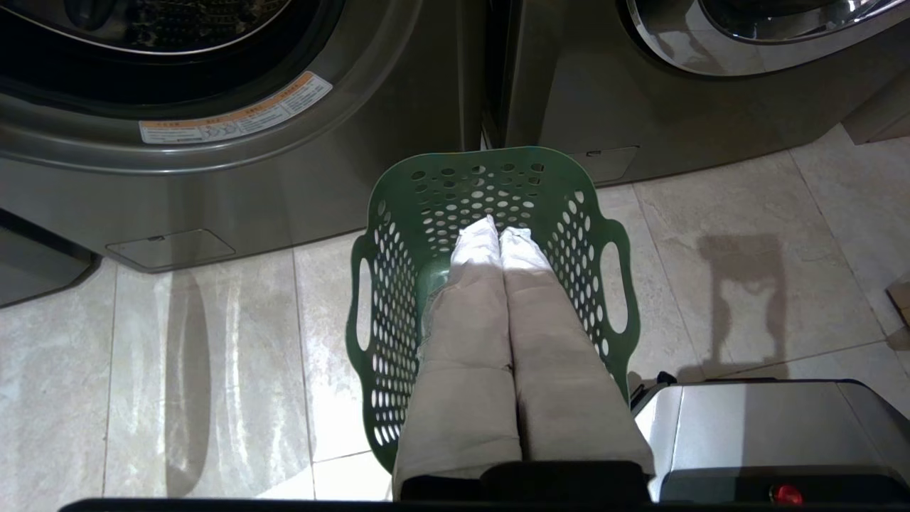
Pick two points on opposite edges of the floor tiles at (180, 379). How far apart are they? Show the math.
Actual span ≈ 32.2 cm
Edges: (111, 385), (300, 370)
Apparent span = √((300 - 111)² + (385 - 370)²) = 190 px
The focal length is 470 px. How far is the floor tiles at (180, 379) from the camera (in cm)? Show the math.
Distance = focal length · actual span / apparent span = 470 · 32.2 / 190 = 79.7 cm
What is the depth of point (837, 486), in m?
0.487
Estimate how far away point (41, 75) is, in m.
0.472
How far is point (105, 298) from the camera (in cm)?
82.4
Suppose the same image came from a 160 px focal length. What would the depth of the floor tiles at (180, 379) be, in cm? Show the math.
Distance = focal length · actual span / apparent span = 160 · 32.2 / 190 = 27.1 cm
